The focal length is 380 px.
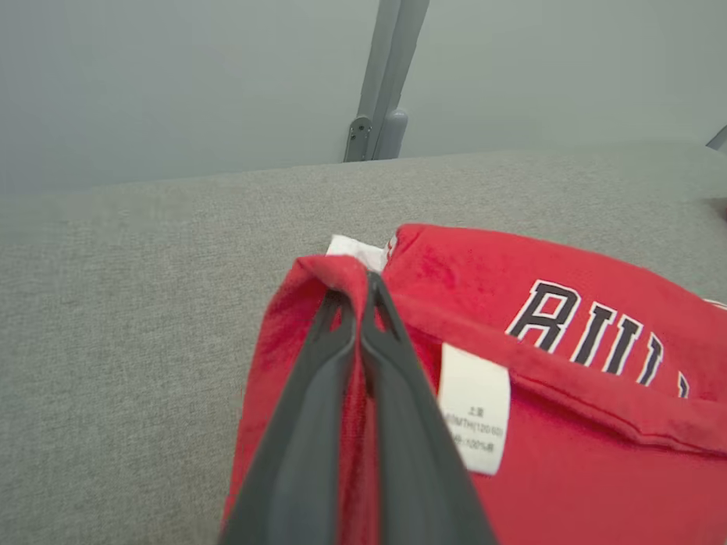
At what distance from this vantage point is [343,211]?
0.282 m

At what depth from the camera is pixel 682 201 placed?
0.386 meters

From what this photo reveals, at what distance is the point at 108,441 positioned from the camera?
15.8cm

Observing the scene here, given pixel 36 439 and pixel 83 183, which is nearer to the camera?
pixel 36 439

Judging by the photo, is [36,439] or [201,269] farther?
[201,269]

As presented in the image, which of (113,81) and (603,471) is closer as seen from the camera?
(603,471)

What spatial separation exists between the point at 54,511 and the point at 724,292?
1.468 ft

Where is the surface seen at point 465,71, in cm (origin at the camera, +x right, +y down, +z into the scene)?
(16.4, -32.5, 60.9)

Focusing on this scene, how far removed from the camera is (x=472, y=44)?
22.62 inches

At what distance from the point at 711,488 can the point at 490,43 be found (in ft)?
1.988

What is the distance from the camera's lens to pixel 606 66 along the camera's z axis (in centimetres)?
69.9

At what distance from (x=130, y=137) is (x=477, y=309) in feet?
1.669

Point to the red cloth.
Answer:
[545, 431]

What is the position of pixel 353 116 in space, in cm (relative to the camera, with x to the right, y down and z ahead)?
(-1.6, -24.7, 59.2)

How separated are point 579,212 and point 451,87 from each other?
1.270ft

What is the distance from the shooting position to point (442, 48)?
0.562 metres

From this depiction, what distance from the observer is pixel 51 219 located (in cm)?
23.1

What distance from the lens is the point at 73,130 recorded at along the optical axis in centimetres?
44.9
